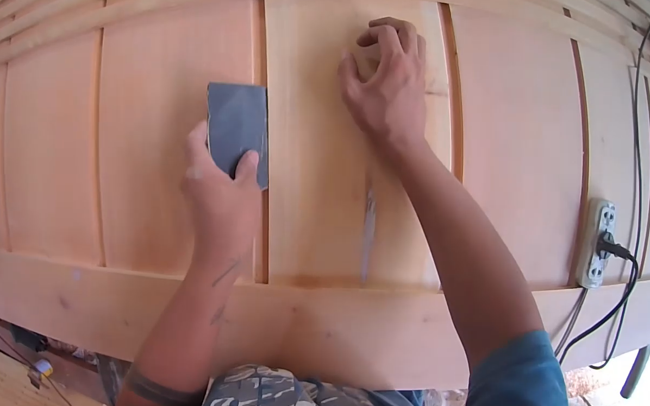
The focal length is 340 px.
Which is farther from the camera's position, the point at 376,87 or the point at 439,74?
the point at 439,74

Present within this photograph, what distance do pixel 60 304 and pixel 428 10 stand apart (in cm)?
63.0

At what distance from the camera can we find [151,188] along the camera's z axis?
354mm

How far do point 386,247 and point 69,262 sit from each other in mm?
413

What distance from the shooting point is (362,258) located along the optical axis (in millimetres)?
364

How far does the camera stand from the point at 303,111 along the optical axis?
34.6 cm

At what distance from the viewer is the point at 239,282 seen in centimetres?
36.7

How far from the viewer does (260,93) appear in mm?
339

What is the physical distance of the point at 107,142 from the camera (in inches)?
13.63

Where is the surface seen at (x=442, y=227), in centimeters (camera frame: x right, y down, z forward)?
(10.5, 2.0, 28.2)

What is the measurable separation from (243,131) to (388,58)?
0.16 m

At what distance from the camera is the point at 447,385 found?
14.81 inches

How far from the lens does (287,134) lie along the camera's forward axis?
35.0 centimetres

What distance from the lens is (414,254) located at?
1.193 ft

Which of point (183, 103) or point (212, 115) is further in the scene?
point (183, 103)

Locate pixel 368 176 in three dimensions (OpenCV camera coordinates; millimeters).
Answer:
(47, -28, 356)

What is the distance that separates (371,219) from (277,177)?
11.1 centimetres

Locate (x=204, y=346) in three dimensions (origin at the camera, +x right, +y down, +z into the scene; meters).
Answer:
(-0.108, 0.135, 0.278)

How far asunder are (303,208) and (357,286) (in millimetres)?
107

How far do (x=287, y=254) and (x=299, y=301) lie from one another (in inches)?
2.21

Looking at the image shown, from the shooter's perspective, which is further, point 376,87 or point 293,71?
point 293,71
